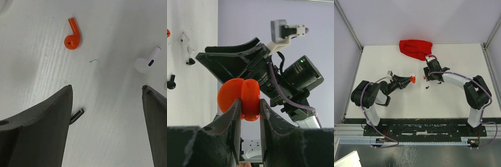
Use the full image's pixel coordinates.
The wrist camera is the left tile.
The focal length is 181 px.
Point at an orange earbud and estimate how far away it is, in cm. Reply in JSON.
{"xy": [72, 37], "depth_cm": 18.3}
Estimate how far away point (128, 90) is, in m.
0.202
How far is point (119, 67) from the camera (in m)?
0.198
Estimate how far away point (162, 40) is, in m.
0.192
